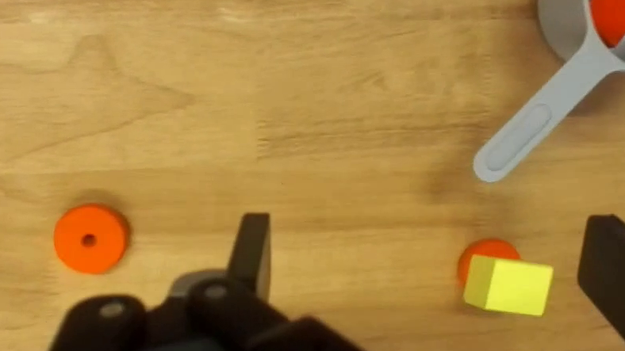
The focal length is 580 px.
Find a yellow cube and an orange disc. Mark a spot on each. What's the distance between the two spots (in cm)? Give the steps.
Yellow cube: at (508, 284), depth ≈ 31.2 cm
Orange disc: at (89, 234), depth ≈ 30.3 cm
Gap in the image plane ≈ 22.3 cm
Depth gap = 31.2 - 30.3 = 0.9 cm
Distance = √(gap in the image plane² + depth gap²) = √(22.3² + 0.9²) = 22.3 cm
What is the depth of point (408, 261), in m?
0.343
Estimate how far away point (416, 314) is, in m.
0.348
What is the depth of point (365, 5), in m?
0.320
